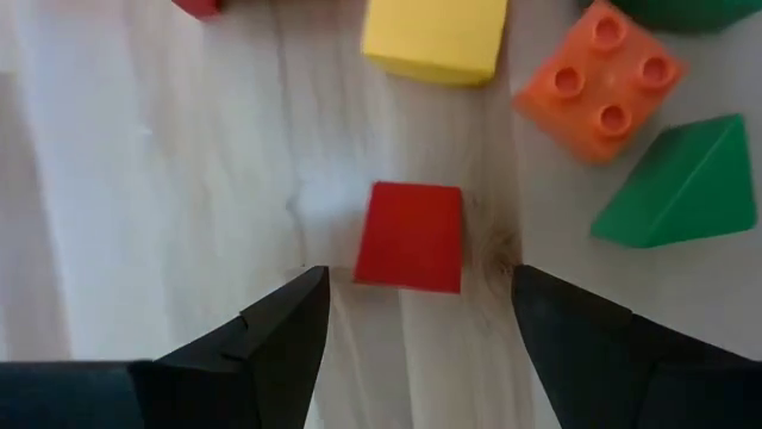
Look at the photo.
Query: TCP to the yellow cube, side/vertical/depth components? Tell me briefly.
Result: Estimate: 0.003 m right, 0.066 m up and 0.021 m forward.
Query: Estimate the straight-line distance from the gripper tips to the orange brick. Tell me briefly.
Result: Around 0.071 m to the orange brick.
Query: Give the two-axis move, ignoring depth, that centers the gripper on the small red block at (411, 255). Tell me briefly.
Result: Approximately 0.002 m left and 0.007 m up.
